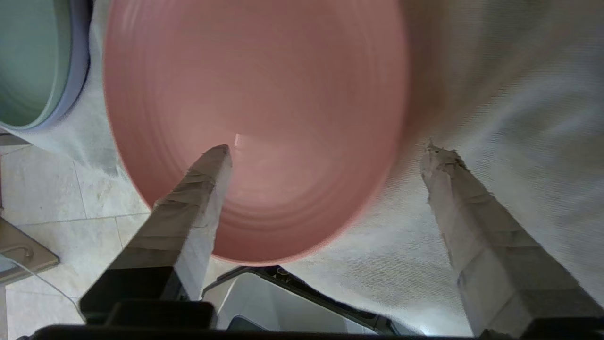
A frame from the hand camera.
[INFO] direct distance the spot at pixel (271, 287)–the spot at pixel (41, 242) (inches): 56.4
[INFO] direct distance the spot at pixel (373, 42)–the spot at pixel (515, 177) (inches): 3.3
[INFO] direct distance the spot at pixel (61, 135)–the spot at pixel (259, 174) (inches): 8.8
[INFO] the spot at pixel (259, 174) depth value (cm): 18.4
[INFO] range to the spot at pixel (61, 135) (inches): 11.1
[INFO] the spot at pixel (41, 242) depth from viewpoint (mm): 1369
